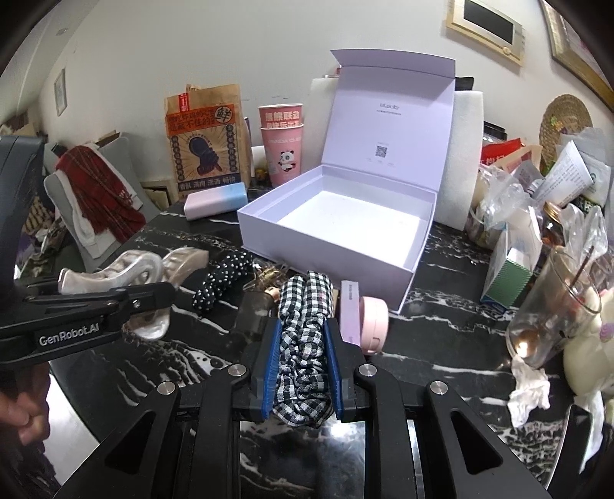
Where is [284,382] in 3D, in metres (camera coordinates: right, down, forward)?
(-0.008, 0.053, 0.094)

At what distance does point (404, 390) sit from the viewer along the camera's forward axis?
67 mm

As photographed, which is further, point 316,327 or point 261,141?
point 261,141

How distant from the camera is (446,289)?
0.253 meters

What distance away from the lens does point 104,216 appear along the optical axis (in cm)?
66.9

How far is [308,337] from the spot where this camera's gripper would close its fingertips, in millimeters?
23

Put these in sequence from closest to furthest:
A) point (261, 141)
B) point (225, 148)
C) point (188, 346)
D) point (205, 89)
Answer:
point (188, 346)
point (205, 89)
point (225, 148)
point (261, 141)

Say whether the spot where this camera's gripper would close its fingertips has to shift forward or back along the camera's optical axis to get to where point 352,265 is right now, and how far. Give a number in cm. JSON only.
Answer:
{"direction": "forward", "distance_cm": 10.2}

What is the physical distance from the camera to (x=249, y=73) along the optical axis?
1.786 feet

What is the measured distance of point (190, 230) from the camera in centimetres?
37.4

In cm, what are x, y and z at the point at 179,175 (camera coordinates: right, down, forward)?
(-25.5, -17.8, 41.8)

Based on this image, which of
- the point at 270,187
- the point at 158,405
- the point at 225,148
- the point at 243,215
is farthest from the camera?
the point at 270,187

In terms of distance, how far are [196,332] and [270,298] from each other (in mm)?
94

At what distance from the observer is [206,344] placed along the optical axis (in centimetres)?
21.0

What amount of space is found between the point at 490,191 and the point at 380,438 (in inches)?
13.62

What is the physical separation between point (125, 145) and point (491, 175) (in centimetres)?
122.0

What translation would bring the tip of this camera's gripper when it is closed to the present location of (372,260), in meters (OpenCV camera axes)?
(0.064, -0.038, 0.084)

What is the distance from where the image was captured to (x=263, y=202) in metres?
0.327

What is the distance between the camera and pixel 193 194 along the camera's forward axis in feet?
1.370

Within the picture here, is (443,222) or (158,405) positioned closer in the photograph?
(158,405)

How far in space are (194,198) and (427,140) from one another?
428 millimetres

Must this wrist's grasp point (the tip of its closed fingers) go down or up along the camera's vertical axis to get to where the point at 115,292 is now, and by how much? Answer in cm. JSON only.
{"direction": "up", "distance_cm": 1.9}

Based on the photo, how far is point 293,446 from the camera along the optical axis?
0.139m

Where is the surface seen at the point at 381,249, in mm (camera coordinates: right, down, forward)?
(108, -18, 312)

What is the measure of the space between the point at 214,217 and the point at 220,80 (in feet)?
1.839

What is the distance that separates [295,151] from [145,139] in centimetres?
88.5

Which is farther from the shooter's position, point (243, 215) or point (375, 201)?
point (375, 201)
